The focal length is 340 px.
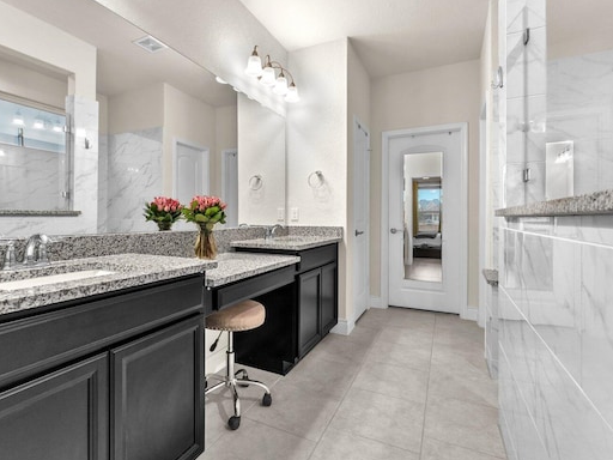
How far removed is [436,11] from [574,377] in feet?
9.80

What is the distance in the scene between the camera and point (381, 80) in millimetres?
4096

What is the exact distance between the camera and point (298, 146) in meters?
3.34

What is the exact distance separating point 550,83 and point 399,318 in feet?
8.66

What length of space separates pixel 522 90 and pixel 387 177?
2351 millimetres

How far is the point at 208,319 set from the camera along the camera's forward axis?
1.78 meters

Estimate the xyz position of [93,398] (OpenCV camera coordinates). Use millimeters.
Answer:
(-622, 490, 940)

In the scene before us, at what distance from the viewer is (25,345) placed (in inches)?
30.1

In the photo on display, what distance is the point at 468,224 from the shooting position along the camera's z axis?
3755 mm

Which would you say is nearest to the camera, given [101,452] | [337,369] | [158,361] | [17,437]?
[17,437]

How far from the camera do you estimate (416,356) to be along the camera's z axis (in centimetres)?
275

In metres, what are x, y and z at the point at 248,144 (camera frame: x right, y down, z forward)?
(-0.49, -0.72, 2.77)

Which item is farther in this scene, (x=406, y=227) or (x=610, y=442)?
(x=406, y=227)

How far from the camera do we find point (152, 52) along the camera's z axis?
186 centimetres

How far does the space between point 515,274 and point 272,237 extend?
1.96m

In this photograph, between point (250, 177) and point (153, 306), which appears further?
point (250, 177)

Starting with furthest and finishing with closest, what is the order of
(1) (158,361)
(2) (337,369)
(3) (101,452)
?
(2) (337,369), (1) (158,361), (3) (101,452)

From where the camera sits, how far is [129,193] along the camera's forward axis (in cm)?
166

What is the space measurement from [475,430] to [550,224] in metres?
1.38

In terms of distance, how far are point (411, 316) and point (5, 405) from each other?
11.8 feet

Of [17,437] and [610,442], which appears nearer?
[610,442]

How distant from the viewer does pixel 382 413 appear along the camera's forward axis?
6.38 ft

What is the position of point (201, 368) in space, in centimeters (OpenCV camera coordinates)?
(-44, 57, 136)
